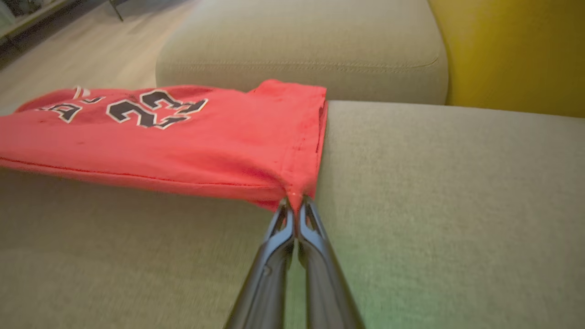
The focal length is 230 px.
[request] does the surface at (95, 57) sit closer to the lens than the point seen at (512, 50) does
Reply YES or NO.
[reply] NO
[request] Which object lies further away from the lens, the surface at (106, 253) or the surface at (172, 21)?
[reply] the surface at (172, 21)
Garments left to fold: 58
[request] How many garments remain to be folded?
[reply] There are 58 garments left to fold.
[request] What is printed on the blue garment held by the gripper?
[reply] The garment is red rather than blue, and it bears the number 23 along with some partly visible lettering.
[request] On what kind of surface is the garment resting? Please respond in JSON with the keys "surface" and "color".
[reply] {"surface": "upholstered fabric seat", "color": "greyish beige"}
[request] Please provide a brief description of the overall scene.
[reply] A two-fingered gripper is at the corner of a red garment with dark, white-edged numerals, which lies on a greyish-beige upholstered surface. Behind it are another cushioned section in a similar fabric and a yellow area at the upper right. A light-coloured floor is visible at the upper left.
